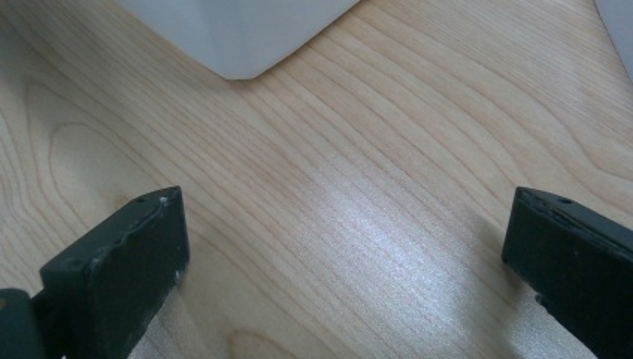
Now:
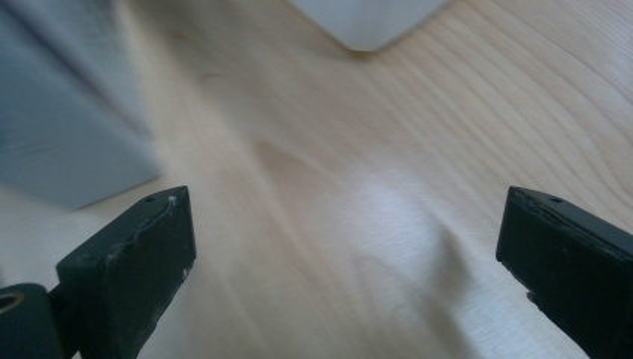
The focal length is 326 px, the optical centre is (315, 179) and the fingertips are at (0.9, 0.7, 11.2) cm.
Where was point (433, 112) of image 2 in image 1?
[326, 139]
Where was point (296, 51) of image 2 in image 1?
[166, 87]
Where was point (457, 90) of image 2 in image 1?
[353, 111]
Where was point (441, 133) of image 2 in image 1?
[335, 162]
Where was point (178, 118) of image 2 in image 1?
[15, 180]
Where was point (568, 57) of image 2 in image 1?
[473, 65]
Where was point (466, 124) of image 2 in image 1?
[364, 149]
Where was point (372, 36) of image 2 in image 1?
[243, 61]
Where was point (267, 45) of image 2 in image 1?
[135, 83]
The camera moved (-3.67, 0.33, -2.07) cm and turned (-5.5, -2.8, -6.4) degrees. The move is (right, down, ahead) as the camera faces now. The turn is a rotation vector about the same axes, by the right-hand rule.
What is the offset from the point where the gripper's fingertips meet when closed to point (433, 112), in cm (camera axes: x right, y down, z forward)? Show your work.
In image 1: (326, 139)
Lens distortion: small
Without the rotation = (326, 139) rotated by (5.5, 2.8, 6.4) degrees = (349, 109)
Shift in x = 349 - 433 = -84 px
Pixels from centre = 349 - 315 = 34 px
Depth = (focal length * move right - pixels from centre * move ahead) / shift = (326 * (-3.67) - 34 * (-2.07)) / (-84) = (-1196.42 - (-70.38)) / (-84) = -1126.04 / (-84) = 13.4 cm
Right of the camera = (x - centre x) * depth / focal length = (433 - 315) * 13.4 / 326 = 4.9 cm
Down from the camera = (y - centre y) * depth / focal length = (112 - 179) * 13.4 / 326 = -2.8 cm
Offset = (right, down, depth) - fingertips = (4.9, -2.8, 13.4) - (0.9, 0.7, 11.2) = (4.0, -3.5, 2.2) cm
Between the fingers? no
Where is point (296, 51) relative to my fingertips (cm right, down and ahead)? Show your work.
In image 1: (166, 87)
Lens distortion: small
Without the rotation = (166, 87) rotated by (5.5, 2.8, 6.4) degrees = (193, 39)
Shift in x = 193 - 296 = -103 px
Pixels from centre = 193 - 315 = -122 px
Depth = (focal length * move right - pixels from centre * move ahead) / shift = (326 * (-3.67) - (-122) * (-2.07)) / (-103) = (-1196.42 - 252.54) / (-103) = -1448.96 / (-103) = 14.1 cm
Right of the camera = (x - centre x) * depth / focal length = (296 - 315) * 14.1 / 326 = -0.8 cm
Down from the camera = (y - centre y) * depth / focal length = (51 - 179) * 14.1 / 326 = -5.5 cm
Offset = (right, down, depth) - fingertips = (-0.8, -5.5, 14.1) - (0.9, 0.7, 11.2) = (-1.7, -6.2, 2.9) cm
Between the fingers? no
